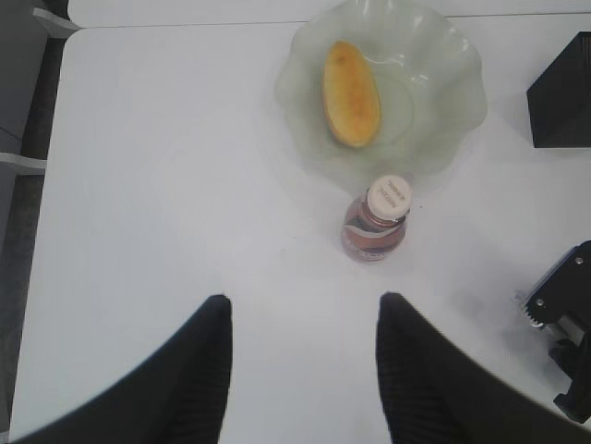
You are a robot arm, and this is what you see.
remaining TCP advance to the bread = 372mm.
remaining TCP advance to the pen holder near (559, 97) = 366mm.
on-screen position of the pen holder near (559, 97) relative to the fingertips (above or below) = Above.
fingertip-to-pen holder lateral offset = 258mm to the right.
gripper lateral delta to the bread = 53mm to the right.
